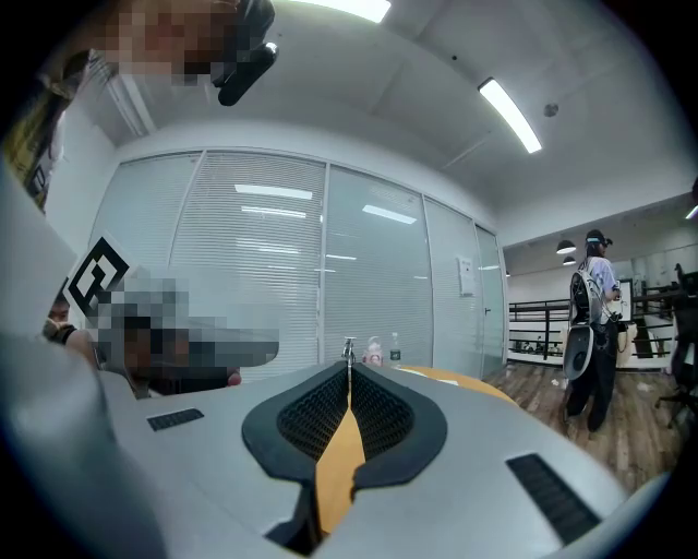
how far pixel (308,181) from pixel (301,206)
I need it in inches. around 10 in
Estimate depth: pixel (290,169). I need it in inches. around 45 in
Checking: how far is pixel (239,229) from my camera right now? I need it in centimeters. around 96 cm
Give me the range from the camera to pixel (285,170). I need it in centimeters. around 112 cm
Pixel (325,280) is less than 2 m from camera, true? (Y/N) Y
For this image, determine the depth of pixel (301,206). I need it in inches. around 45 in
